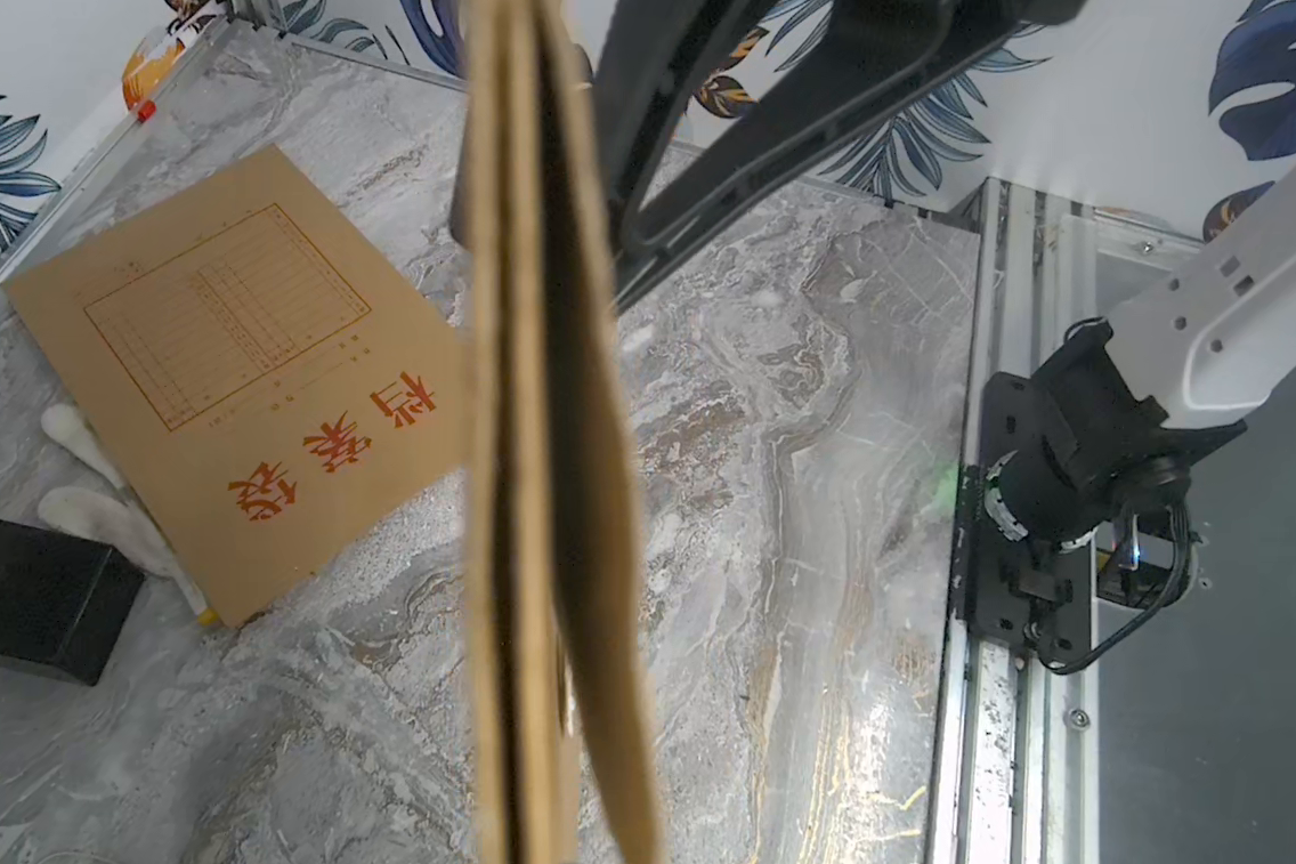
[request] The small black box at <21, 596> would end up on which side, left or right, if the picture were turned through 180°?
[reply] Right
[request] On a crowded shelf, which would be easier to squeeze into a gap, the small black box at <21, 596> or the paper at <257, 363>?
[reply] The small black box
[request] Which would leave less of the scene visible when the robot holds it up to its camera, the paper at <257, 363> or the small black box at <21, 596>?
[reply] The paper
